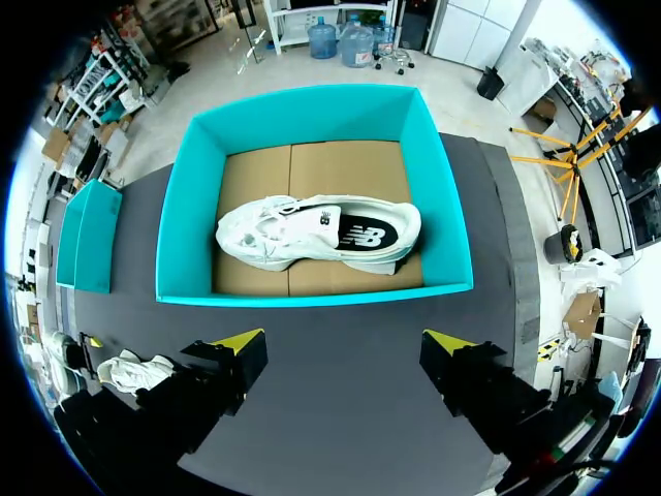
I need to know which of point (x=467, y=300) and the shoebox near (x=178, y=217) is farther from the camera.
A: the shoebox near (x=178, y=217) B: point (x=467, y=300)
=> B: point (x=467, y=300)
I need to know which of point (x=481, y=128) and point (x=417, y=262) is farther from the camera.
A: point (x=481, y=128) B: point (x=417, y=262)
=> A: point (x=481, y=128)
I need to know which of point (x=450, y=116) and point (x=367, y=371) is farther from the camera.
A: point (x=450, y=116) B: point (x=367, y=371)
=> A: point (x=450, y=116)
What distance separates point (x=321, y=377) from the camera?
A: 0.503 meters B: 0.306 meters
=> B: 0.306 meters
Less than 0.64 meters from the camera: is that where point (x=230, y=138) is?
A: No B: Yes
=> B: Yes
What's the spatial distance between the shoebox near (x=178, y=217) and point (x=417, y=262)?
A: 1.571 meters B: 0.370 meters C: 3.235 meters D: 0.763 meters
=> B: 0.370 meters
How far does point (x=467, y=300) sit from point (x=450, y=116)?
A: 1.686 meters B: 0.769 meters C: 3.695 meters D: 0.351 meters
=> A: 1.686 meters
